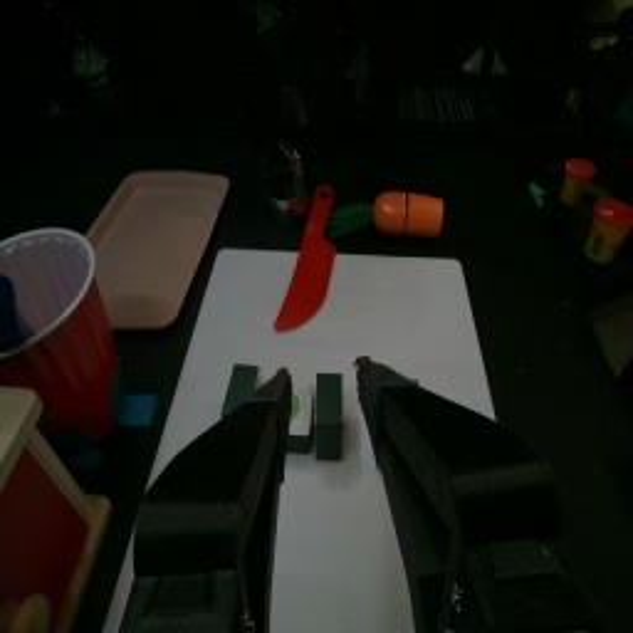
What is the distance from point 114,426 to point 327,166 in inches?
14.06

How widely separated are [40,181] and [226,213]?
0.27 m

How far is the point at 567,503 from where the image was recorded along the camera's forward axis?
0.28 meters

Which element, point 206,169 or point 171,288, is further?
point 206,169

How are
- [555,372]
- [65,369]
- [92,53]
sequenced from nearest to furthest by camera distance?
1. [65,369]
2. [555,372]
3. [92,53]

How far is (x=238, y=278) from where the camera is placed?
412mm

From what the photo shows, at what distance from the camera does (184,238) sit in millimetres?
448

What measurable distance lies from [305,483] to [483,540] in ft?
0.76

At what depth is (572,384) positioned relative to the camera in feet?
1.10

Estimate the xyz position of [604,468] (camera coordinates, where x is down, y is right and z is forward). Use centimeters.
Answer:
(8.6, 22.0, 29.3)

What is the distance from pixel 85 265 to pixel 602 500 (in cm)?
40.2

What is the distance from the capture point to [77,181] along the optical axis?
0.52 m

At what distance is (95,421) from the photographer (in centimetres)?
29.6

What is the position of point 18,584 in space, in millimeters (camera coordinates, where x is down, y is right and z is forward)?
(104, -155, 200)

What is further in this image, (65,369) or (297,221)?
(297,221)

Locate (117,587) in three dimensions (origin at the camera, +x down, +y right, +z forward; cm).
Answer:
(13.2, -13.1, 25.2)

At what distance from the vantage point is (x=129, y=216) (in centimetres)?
47.3

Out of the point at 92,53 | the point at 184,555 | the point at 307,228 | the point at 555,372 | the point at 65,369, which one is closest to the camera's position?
the point at 184,555

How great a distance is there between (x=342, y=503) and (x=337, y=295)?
0.17 meters

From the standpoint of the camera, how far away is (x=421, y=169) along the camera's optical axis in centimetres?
52.4

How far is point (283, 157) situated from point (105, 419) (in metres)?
0.28

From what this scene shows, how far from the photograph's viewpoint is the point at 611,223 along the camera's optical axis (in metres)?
0.59
